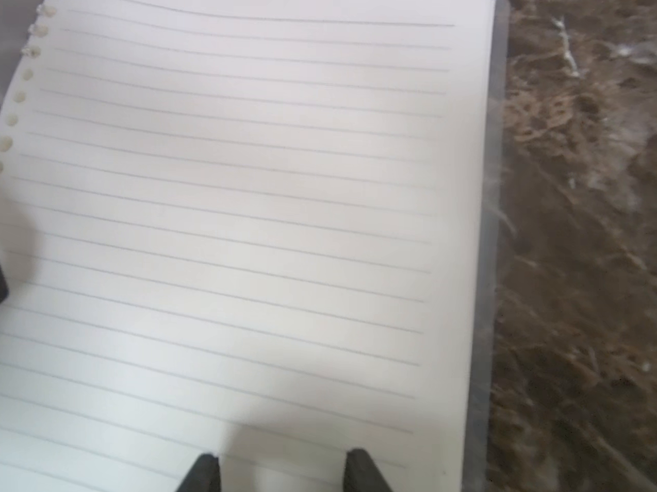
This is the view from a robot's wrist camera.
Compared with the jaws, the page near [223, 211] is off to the left.
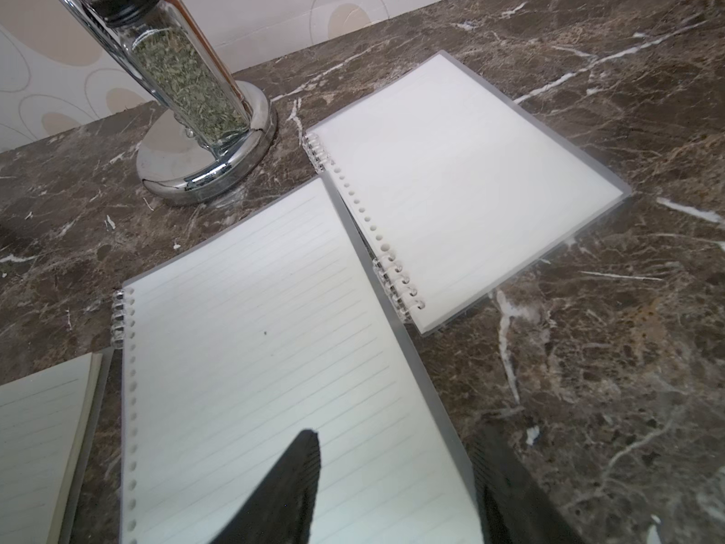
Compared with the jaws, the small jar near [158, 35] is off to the left.
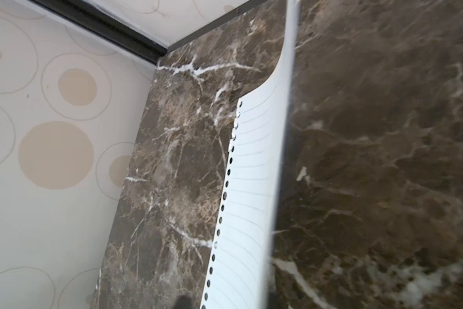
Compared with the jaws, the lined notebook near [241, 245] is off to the right.
